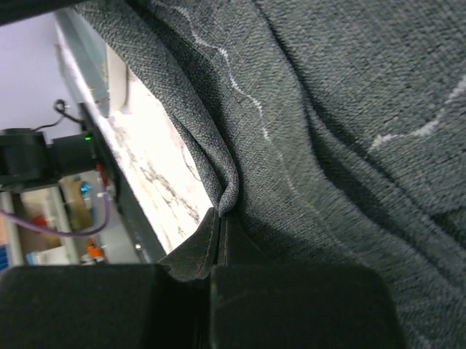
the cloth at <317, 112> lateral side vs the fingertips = right
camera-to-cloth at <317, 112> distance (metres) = 0.091
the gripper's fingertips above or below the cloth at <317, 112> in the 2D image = below
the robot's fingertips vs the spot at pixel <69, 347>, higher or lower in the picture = higher
